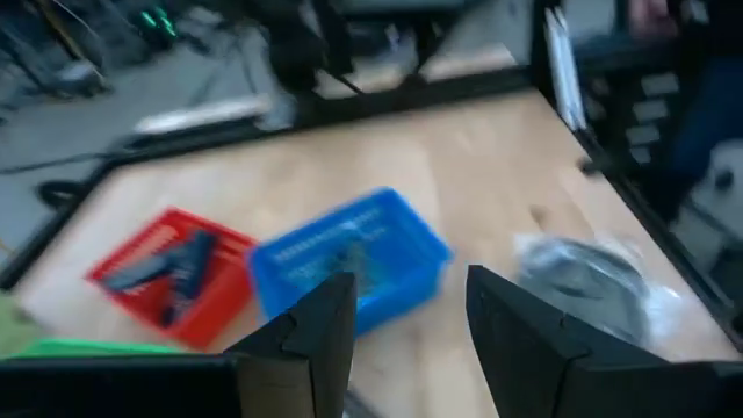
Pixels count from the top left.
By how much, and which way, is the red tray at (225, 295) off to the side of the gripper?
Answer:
Left by 155 millimeters.
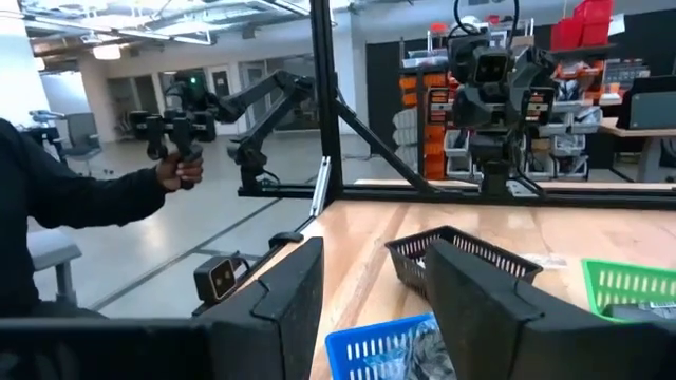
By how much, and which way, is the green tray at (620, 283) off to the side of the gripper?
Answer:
Right by 281 millimeters.
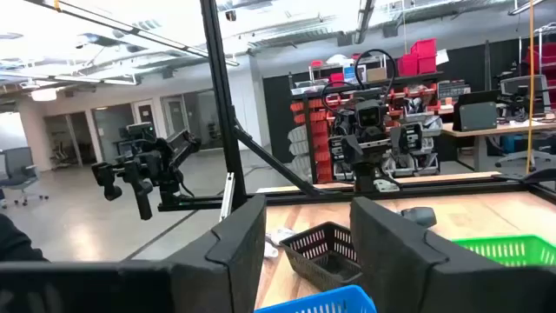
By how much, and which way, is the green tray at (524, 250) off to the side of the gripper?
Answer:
Right by 309 millimeters.
